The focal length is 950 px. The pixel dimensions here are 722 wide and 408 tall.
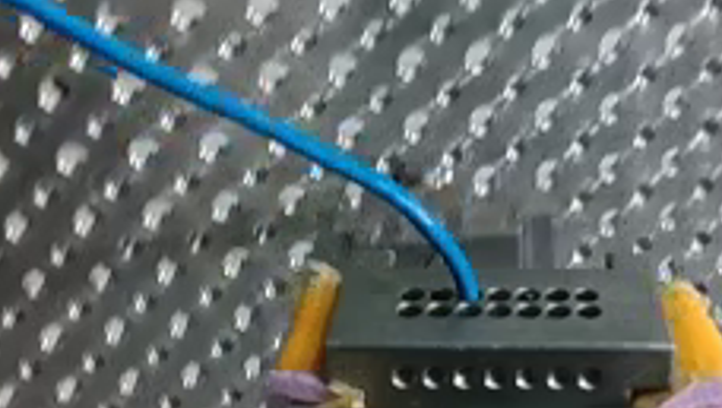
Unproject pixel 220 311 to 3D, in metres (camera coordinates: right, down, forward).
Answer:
(-0.045, 0.034, 0.317)

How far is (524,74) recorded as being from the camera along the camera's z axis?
0.278m

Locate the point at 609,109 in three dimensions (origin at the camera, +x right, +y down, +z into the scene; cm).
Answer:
(7.6, -2.9, 28.5)

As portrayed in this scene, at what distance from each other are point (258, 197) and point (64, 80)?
0.207ft

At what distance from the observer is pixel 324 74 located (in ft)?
0.914

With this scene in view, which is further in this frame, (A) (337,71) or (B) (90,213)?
(B) (90,213)

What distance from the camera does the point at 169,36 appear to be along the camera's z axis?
27.4 cm

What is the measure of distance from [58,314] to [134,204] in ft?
0.155

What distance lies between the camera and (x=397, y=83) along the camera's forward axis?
28.0cm

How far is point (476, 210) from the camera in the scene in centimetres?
30.0

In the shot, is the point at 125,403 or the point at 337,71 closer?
the point at 337,71

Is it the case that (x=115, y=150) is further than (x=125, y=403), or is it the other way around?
(x=125, y=403)

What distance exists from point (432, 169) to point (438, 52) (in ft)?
0.124

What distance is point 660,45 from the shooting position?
0.274 m

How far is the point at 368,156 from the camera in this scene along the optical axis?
0.291 meters

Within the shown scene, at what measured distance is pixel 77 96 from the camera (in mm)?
282

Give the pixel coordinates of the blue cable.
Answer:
(134, 64)

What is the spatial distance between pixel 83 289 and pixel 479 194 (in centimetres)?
12.6
